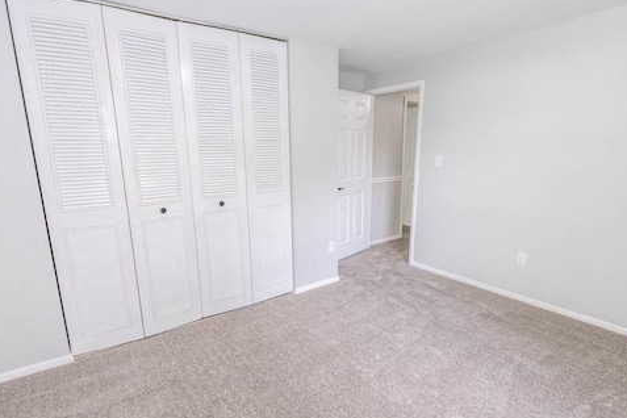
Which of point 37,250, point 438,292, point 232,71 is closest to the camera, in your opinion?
point 37,250

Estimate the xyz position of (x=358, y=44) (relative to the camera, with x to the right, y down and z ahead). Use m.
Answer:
(0.40, -1.47, 2.96)

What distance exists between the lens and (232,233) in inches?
106

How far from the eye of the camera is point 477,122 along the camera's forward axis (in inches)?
123

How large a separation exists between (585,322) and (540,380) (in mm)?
1040

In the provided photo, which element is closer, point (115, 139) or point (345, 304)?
point (115, 139)

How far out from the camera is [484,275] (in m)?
3.21

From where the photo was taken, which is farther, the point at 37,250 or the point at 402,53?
the point at 402,53

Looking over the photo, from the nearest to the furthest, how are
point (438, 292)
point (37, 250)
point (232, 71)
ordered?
point (37, 250) → point (232, 71) → point (438, 292)

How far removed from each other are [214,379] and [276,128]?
1982 millimetres

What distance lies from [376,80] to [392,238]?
227cm

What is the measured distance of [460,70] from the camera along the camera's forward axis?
3.20 m

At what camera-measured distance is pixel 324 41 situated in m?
2.88

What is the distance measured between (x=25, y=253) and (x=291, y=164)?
1968mm

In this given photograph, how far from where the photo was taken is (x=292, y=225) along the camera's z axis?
3.04m

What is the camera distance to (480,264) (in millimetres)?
3233

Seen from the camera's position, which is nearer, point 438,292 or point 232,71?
point 232,71

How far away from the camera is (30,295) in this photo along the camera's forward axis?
1.95m

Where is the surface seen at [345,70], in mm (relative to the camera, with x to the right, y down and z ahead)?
(379, -1680, 4015)

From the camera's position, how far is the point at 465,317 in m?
2.66

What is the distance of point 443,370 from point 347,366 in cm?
61

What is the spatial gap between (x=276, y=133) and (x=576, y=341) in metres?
2.79

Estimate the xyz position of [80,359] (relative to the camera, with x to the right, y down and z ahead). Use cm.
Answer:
(-159, 103, 212)
